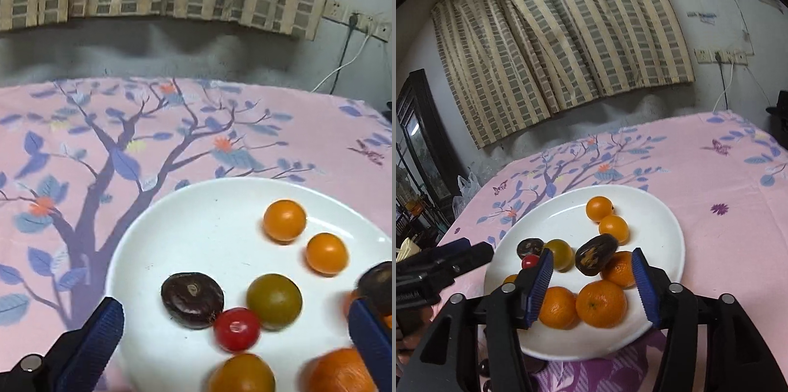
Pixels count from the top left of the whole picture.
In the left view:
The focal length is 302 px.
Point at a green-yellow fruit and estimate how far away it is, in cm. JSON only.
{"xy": [273, 301], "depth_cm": 18.6}
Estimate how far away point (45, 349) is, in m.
0.160
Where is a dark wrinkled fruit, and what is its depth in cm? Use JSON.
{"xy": [193, 299], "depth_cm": 18.6}
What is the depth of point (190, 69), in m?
0.929
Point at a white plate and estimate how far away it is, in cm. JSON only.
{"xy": [190, 235], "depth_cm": 24.9}
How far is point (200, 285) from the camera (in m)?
0.197
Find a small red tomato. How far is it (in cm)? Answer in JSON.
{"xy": [236, 329], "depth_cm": 17.0}
